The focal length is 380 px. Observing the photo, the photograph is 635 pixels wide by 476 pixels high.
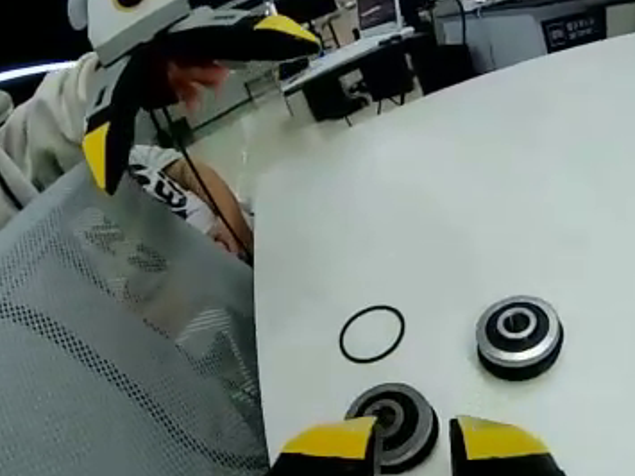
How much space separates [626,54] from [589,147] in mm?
417

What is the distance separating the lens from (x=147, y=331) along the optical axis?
24.1 centimetres

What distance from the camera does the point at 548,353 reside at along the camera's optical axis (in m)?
0.14

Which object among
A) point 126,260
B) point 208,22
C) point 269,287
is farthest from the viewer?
point 269,287

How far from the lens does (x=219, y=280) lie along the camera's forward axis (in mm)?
330

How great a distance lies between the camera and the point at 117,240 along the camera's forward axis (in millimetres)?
271

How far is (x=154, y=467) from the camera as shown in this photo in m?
0.16

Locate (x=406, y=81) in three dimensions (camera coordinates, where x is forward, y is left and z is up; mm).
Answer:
(3326, -799, 1502)

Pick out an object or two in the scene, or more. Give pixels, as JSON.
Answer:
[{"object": "grey mesh office chair", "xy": [83, 392]}]

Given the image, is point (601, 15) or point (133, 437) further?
point (601, 15)

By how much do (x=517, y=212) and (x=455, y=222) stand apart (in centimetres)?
4.9

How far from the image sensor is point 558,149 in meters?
0.29

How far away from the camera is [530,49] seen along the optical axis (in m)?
1.72

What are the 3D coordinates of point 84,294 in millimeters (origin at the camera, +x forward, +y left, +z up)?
(223, 162, -36)

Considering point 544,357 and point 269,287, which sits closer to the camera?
point 544,357

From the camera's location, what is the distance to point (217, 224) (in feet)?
2.61

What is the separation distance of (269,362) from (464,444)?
0.18 m

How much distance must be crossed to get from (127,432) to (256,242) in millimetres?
254
